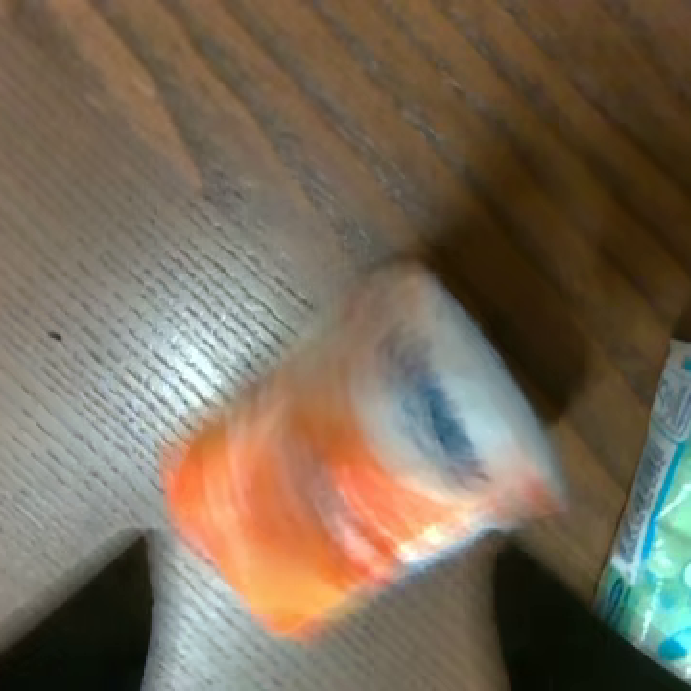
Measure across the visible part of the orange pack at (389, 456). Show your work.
Real size ≈ 6.7 cm
Opposite edges: (237, 590), (499, 361)
Size in the image = √((499 − 237)² + (590 − 361)²) = 348 px
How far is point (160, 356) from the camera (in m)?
0.16
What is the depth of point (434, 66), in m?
0.13
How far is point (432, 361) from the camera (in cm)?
10.9
